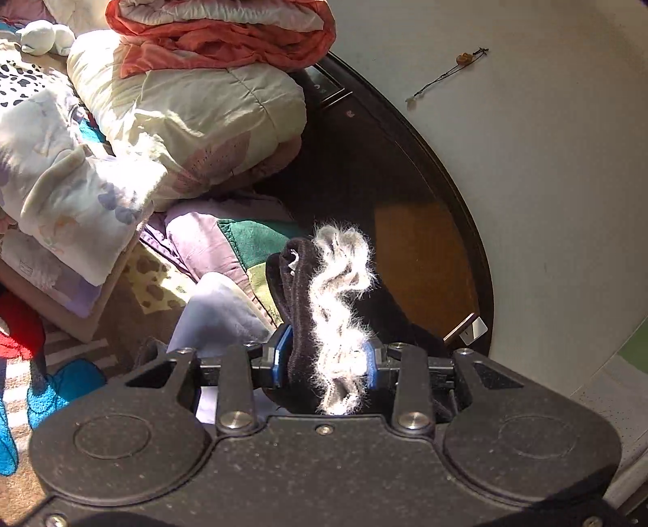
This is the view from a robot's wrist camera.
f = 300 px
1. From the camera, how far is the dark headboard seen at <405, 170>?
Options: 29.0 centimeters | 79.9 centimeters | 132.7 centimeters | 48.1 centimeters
79.9 centimeters
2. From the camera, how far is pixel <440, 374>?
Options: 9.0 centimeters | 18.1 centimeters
9.0 centimeters
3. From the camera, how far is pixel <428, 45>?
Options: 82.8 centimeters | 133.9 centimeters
82.8 centimeters
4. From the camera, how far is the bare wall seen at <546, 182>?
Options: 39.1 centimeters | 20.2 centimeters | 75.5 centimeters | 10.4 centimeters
75.5 centimeters
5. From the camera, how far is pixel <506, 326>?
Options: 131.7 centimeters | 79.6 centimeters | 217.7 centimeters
79.6 centimeters
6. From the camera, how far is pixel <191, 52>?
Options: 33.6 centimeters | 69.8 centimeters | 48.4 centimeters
48.4 centimeters
